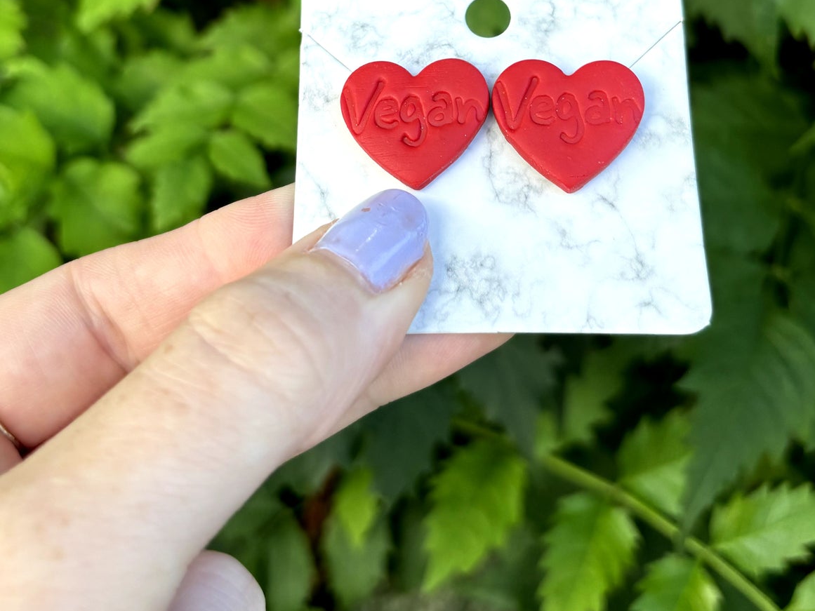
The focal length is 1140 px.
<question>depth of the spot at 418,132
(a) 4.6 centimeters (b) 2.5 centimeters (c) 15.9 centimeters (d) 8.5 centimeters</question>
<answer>(c)</answer>
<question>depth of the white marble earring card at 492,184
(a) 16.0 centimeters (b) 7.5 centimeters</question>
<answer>(a)</answer>
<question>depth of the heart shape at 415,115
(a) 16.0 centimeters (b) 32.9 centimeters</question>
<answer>(a)</answer>
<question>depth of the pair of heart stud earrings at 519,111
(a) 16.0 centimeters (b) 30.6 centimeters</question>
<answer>(a)</answer>
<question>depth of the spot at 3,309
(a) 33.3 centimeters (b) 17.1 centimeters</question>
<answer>(b)</answer>
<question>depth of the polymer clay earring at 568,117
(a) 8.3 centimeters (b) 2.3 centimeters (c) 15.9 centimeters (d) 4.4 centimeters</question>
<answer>(c)</answer>
